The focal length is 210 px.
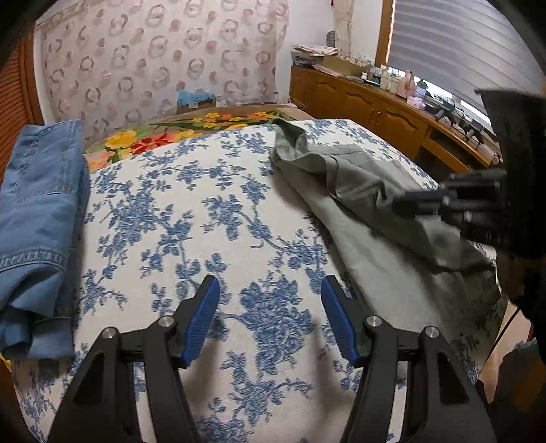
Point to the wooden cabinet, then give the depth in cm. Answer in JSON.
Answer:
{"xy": [372, 111], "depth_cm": 115.8}

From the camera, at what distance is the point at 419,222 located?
0.494 feet

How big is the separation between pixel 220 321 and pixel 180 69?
197.4 cm

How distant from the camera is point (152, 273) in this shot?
148 mm

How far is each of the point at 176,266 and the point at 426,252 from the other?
0.727 ft

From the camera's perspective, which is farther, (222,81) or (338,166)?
(222,81)

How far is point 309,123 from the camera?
35.9cm

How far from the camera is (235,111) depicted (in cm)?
115.0

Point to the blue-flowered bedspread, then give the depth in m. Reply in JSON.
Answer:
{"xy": [190, 218], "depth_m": 0.189}

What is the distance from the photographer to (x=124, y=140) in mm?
868

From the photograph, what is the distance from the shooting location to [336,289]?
0.321 ft

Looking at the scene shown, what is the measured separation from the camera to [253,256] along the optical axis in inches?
6.62

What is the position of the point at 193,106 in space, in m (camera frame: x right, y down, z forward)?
(-0.647, -1.004, 1.456)

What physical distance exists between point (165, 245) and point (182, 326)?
0.373ft

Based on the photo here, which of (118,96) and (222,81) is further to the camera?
(222,81)

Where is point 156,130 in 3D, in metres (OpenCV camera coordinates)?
(-0.640, -0.532, 0.950)

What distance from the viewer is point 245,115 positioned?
1.098 metres

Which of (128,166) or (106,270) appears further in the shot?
(128,166)

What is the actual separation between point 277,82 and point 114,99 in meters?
1.568
